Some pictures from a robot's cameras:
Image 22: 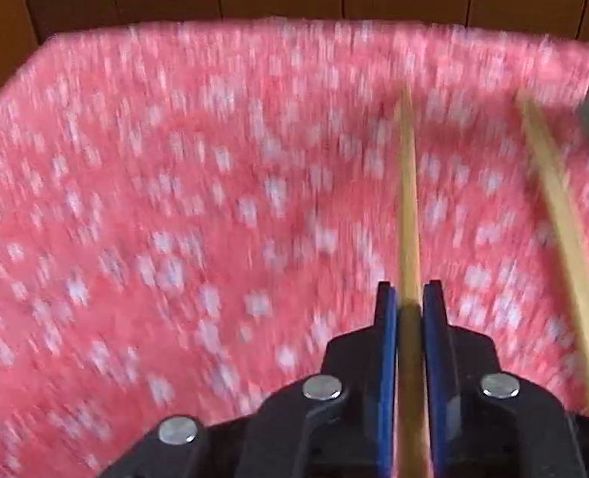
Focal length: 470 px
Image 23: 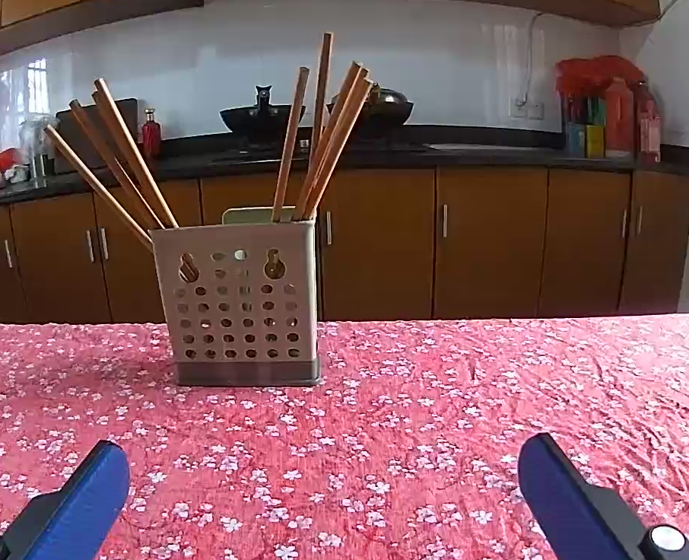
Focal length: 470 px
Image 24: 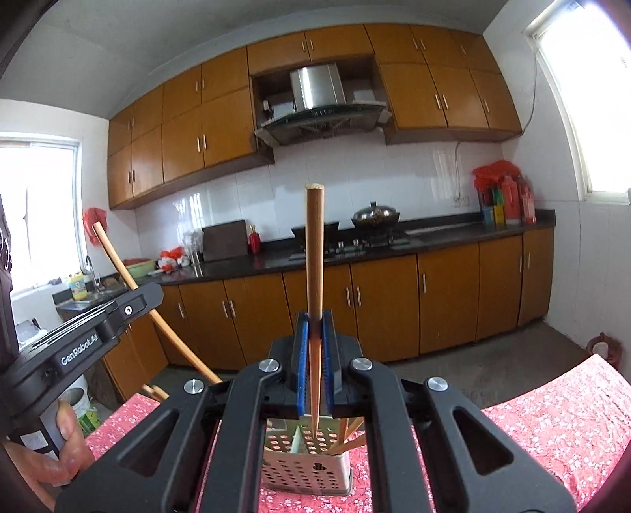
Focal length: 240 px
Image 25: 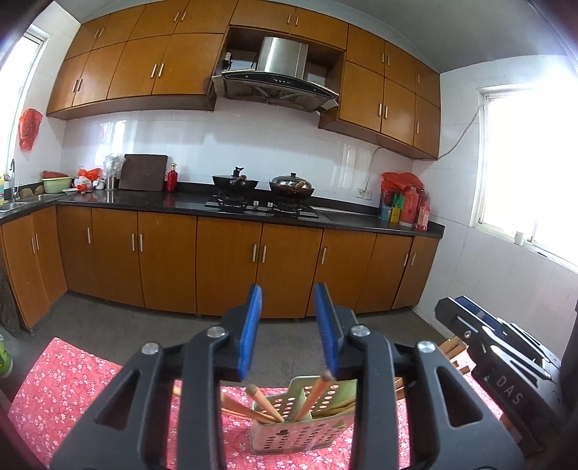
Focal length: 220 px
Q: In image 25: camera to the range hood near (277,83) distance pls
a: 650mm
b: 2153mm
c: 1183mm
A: c: 1183mm
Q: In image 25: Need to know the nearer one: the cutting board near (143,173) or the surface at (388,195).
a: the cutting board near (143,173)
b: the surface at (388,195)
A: a: the cutting board near (143,173)
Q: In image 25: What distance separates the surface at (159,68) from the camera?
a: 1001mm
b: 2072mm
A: a: 1001mm
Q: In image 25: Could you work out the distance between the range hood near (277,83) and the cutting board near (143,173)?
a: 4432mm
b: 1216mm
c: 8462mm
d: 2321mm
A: b: 1216mm
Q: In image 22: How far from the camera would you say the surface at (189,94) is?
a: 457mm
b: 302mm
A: b: 302mm
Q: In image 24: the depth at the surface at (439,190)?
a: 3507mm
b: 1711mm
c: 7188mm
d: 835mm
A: b: 1711mm
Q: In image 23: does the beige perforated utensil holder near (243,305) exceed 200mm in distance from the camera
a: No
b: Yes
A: b: Yes
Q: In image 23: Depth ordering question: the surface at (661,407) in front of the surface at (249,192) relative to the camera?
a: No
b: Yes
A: b: Yes
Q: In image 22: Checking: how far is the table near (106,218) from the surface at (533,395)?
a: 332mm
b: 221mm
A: b: 221mm
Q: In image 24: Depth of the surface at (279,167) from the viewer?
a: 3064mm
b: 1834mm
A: b: 1834mm
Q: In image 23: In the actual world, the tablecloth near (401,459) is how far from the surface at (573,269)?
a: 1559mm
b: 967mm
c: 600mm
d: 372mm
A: a: 1559mm
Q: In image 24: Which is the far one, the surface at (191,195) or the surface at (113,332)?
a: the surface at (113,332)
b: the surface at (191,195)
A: b: the surface at (191,195)
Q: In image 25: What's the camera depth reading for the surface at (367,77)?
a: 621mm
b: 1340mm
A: b: 1340mm
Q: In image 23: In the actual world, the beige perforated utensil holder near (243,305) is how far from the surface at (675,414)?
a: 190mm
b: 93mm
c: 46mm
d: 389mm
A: d: 389mm
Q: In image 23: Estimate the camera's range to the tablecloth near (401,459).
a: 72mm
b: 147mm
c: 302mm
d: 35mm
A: c: 302mm
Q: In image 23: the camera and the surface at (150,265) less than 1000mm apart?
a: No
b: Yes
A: a: No
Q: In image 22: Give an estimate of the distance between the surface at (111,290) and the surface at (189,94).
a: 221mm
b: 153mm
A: b: 153mm
